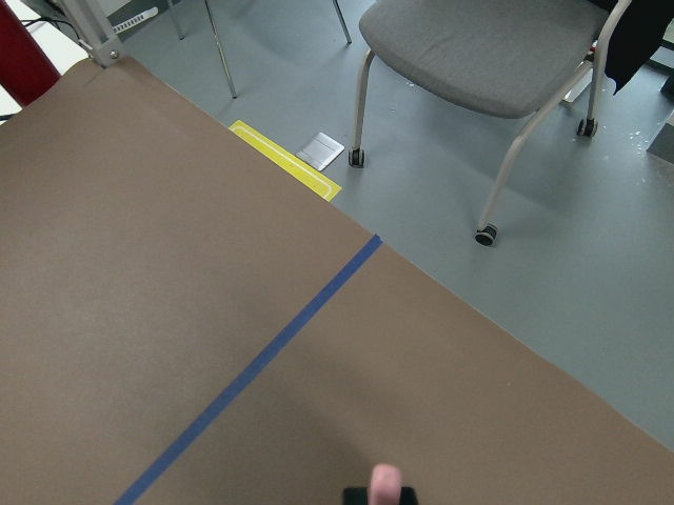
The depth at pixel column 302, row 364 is 363 mm.
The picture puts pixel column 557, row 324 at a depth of 1208 mm.
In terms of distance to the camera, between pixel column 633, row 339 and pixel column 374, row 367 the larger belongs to pixel column 633, row 339.
